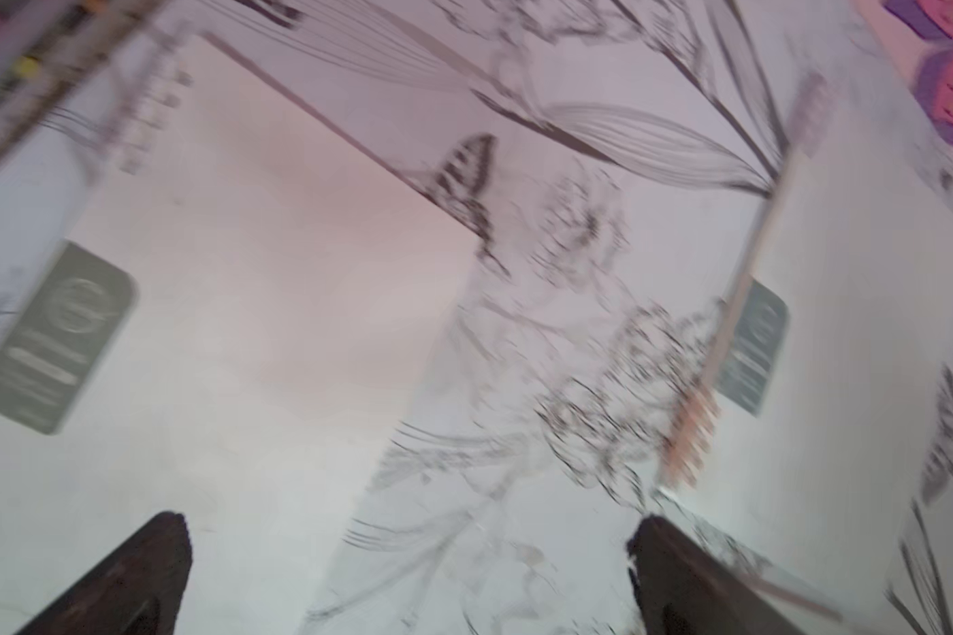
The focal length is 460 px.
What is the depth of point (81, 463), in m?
0.167
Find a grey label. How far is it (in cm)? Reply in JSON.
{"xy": [42, 365], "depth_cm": 16.4}
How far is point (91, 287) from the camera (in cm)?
16.9
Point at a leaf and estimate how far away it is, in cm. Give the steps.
Location: (659, 149)
Edges: (647, 177), (668, 120)
Size in the image = √((668 - 647)² + (177 - 120)²) = 61 px
True size ≈ 3.4 cm
Depth = focal length × true size / size in the image = 460 × 3.4 / 61 = 25.6 cm
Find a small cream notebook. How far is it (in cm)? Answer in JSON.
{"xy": [296, 265], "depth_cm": 19.4}
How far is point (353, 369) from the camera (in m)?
0.201
